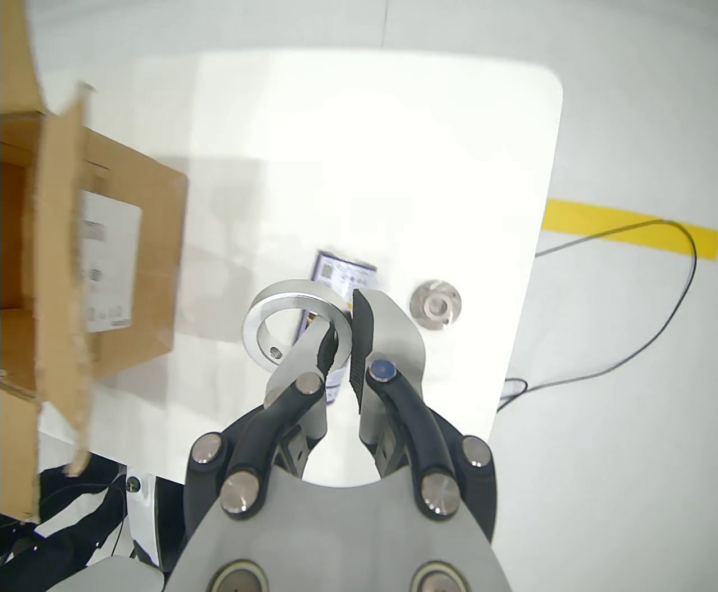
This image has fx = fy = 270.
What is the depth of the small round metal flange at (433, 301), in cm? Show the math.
Physical span ≈ 5.5 cm
Edge pixels: (421, 283), (448, 324)
Apparent span = sqrt((448 - 421)^2 + (324 - 283)^2) = 49 px
Distance = focal length * physical span / apparent span = 270 * 5.5 / 49 = 30.3 cm
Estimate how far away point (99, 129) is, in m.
0.353
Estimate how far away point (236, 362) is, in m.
0.354
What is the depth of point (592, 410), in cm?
79.2
